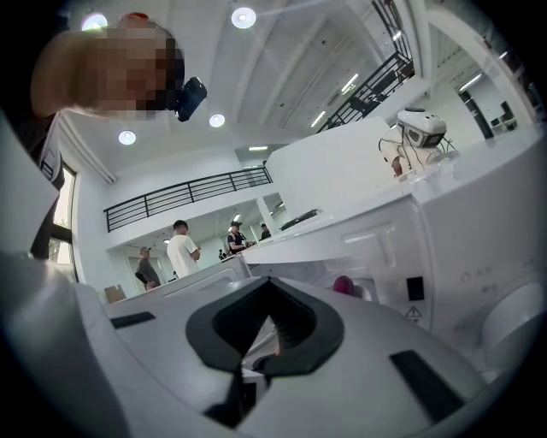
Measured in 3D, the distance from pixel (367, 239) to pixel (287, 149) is 4.48 meters.
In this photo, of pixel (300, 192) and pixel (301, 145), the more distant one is pixel (300, 192).
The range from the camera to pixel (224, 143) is 4.75 meters.
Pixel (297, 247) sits 0.14 meters from the camera.
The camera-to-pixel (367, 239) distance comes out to 0.08 meters.
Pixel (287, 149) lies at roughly 3.95 meters from the camera.
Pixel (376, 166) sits 2.10 meters from the camera.
